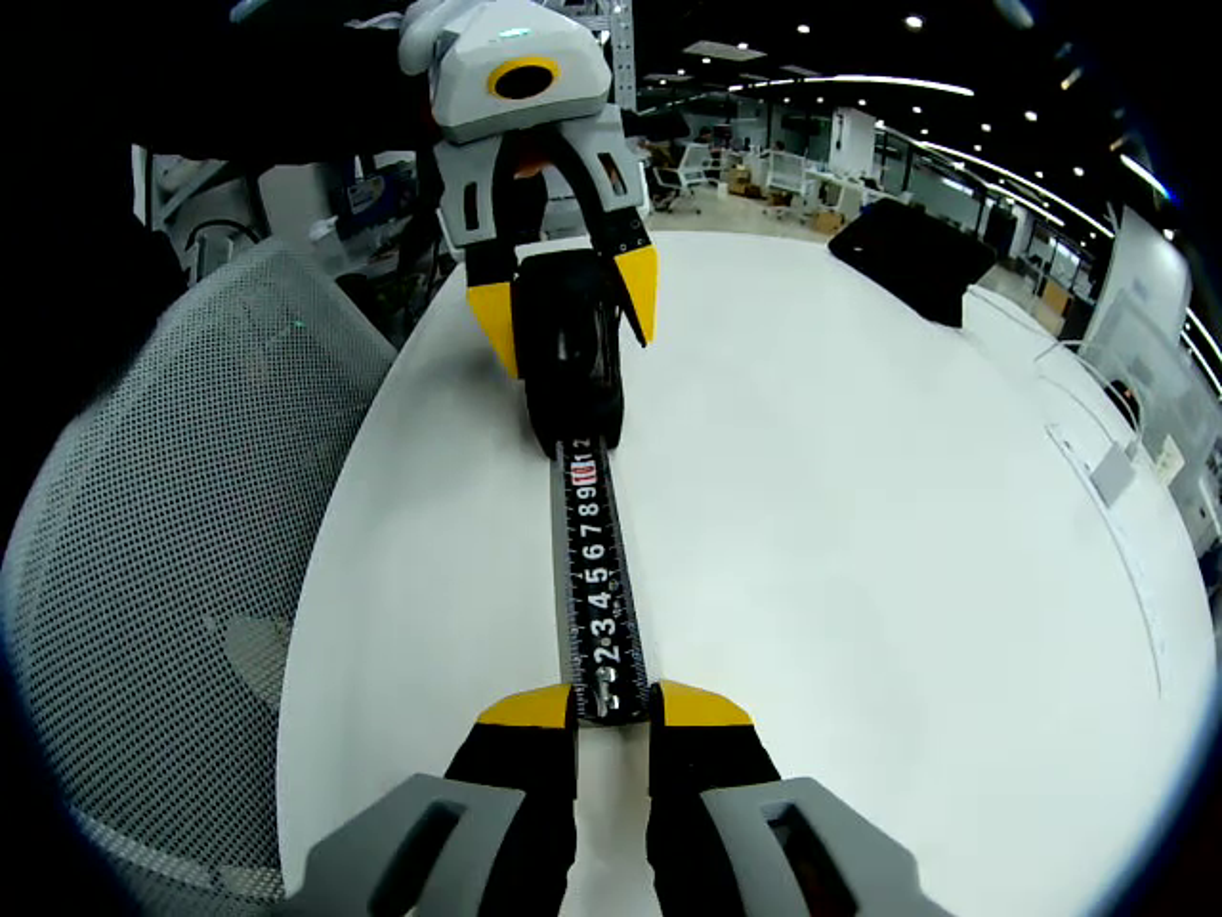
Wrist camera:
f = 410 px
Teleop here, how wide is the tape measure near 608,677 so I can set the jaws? About 2.3 centimetres, judging by the image.
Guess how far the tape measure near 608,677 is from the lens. Maybe 11.7 centimetres.
